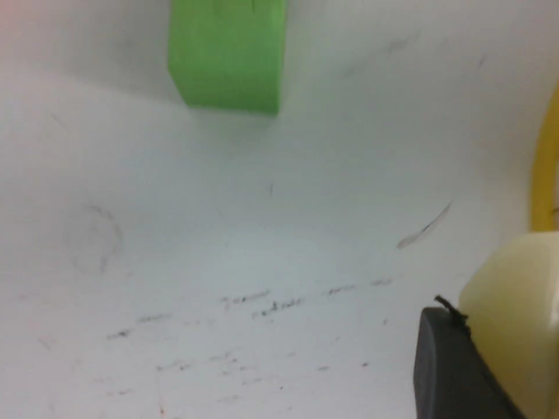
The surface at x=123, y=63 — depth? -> around 19.7 cm
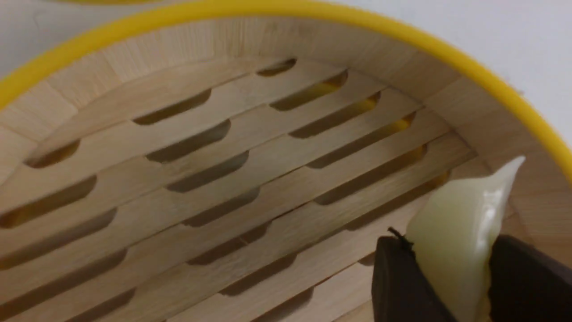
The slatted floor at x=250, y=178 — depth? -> around 16.3 cm
